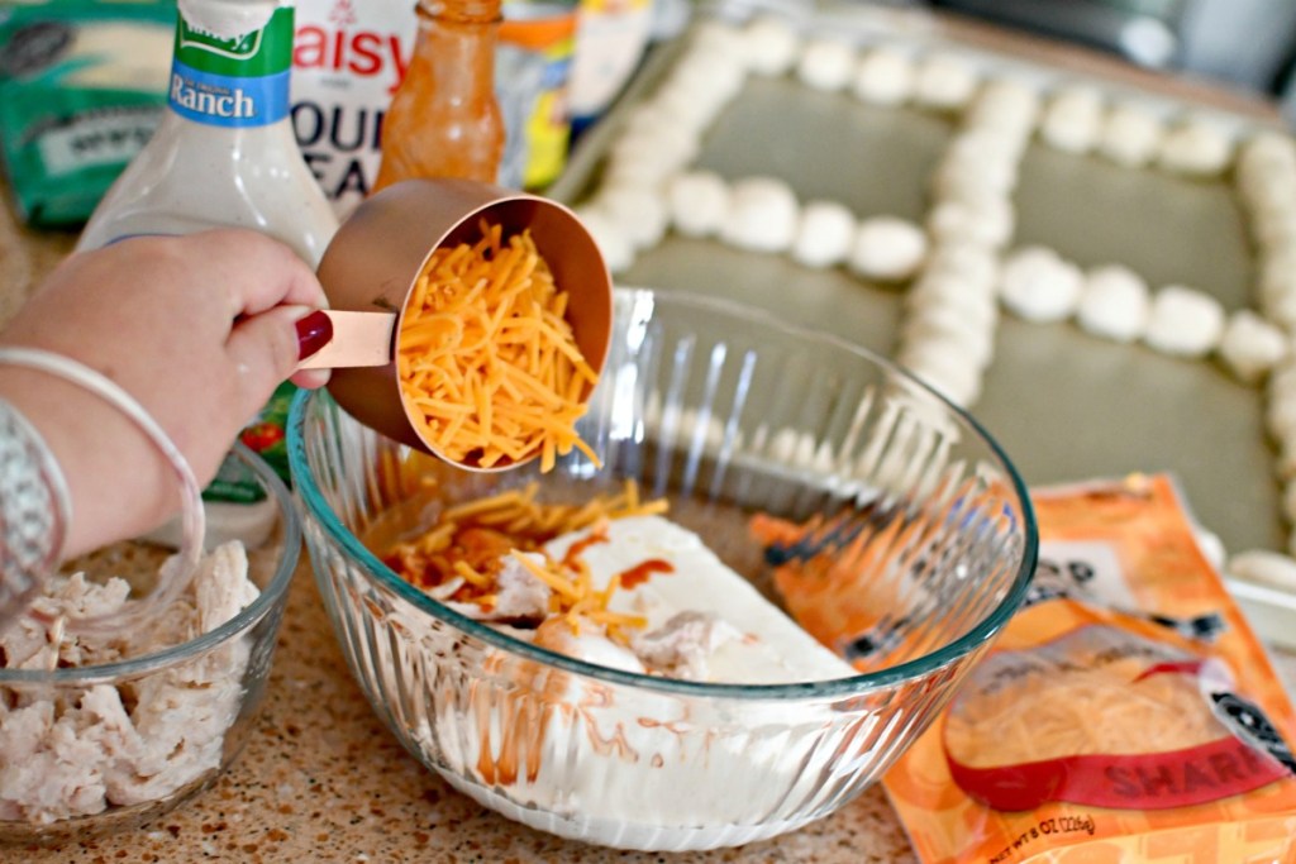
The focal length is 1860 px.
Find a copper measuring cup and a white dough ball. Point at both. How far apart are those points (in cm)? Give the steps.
Copper measuring cup: pixel (398, 265), depth ≈ 50.9 cm
White dough ball: pixel (952, 332), depth ≈ 84.4 cm
Gap across the image ≈ 20.6 cm
Depth gap = 84.4 − 50.9 = 33.5 cm
Total distance = √(gap across the image² + depth gap²) = √(20.6² + 33.5²) = 39.3 cm
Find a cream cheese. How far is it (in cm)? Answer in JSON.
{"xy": [709, 596], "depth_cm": 58.6}
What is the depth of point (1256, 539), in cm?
77.5
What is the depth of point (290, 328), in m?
0.475
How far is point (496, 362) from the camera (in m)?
0.546
